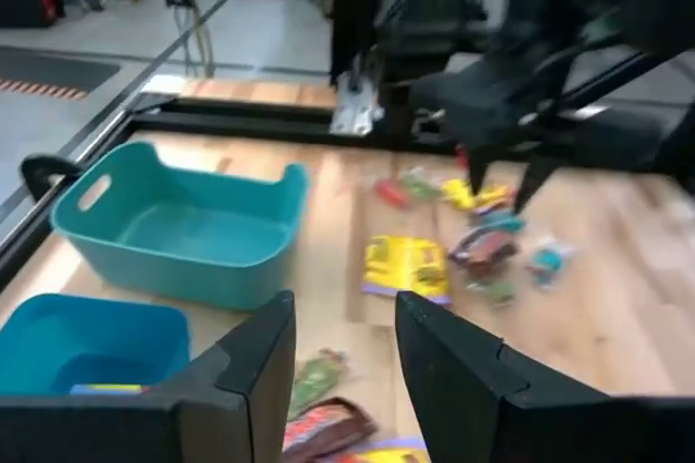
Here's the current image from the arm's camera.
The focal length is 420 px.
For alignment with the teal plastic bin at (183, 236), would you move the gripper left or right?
left
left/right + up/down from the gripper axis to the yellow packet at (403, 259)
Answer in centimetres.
8.3 right; 10.8 down
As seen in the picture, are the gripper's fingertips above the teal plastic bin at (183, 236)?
no
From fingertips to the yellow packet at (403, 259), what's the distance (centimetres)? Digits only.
31.5
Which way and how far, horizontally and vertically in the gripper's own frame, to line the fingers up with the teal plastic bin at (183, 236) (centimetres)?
14.1 left; 9.3 down
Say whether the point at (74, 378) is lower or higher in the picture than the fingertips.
lower
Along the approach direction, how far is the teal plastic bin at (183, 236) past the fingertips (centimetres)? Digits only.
31.0
